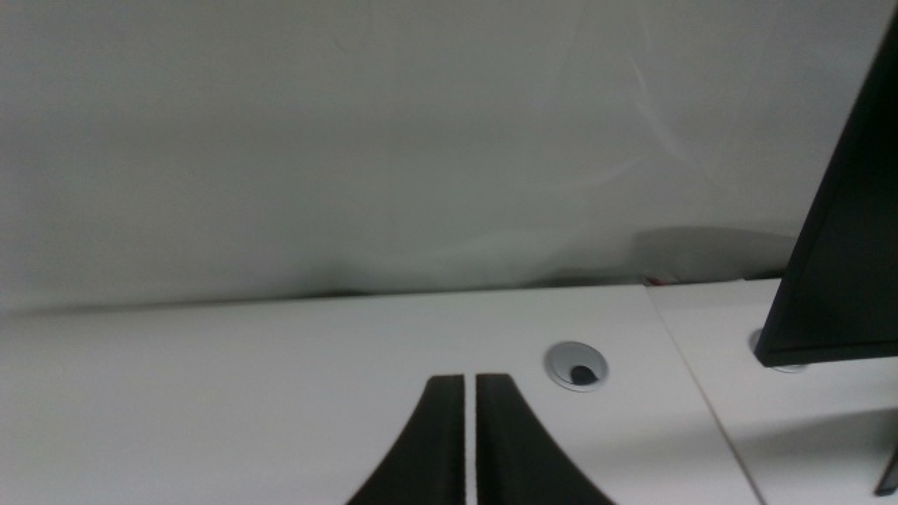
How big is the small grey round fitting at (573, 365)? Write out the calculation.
Real size ≈ 5.3 cm
Opposite edges: (547, 356), (606, 376)
Apparent size = sqrt((606 - 547)^2 + (376 - 356)^2) = 62 px
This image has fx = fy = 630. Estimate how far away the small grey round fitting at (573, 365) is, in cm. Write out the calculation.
Distance from the camera = focal length * real size / apparent size = 630 * 5.3 / 62 = 53.9 cm
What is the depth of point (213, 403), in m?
0.493
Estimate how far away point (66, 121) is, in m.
0.459
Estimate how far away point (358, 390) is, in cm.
51.0
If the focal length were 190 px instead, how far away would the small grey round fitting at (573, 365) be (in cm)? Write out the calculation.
Distance from the camera = focal length * real size / apparent size = 190 * 5.3 / 62 = 16.2 cm
